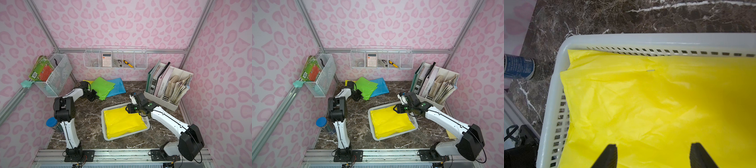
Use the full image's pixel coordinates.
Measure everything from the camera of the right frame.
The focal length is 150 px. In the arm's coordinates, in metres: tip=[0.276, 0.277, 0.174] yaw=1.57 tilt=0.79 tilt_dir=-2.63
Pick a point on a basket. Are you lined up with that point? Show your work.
Basket: pixel (670, 37)
Going straight down, the gripper lands at: (683, 132)
Error right in the image ≈ -0.003 m
Error up in the image ≈ 0.093 m
Image right, in the arm's axes = (cos(yaw), sin(yaw)) = (cos(1.57), sin(1.57)) = (0.001, 1.000)
Image up, in the arm's axes = (-sin(yaw), cos(yaw)) = (-1.000, 0.001)
Move = error right · image right + error up · image up = -0.003 · (0.001, 1.000) + 0.093 · (-1.000, 0.001) = (-0.093, -0.003) m
New position = tip + move = (0.276, 0.277) + (-0.093, -0.003) = (0.183, 0.274) m
Length of the move = √((-0.093)² + (-0.003)²) = 0.093 m
Lined up (within 0.02 m)? 0.093 ≥ 0.02, so no
